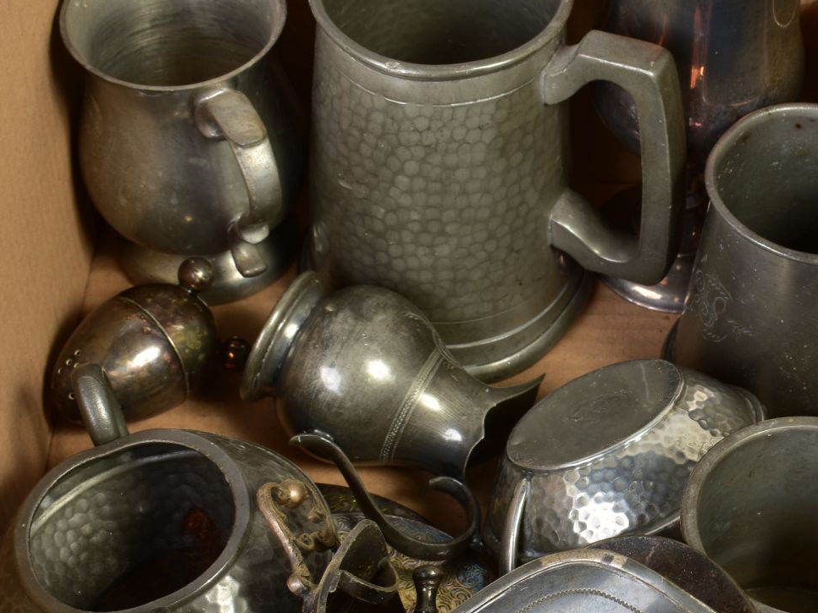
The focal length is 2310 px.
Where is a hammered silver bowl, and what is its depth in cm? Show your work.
Position in the image: (610, 457)
Edge pixels: (484, 537), (726, 384)
Size in the image = √((726 − 484)² + (537 − 384)²) = 286 px
Actual size ≈ 8.0 cm
Distance = focal length × actual size ÷ size in the image = 2310 × 8.0 ÷ 286 = 64.6 cm
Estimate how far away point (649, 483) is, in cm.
64.8
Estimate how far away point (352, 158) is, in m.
0.691
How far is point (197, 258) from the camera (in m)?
0.725
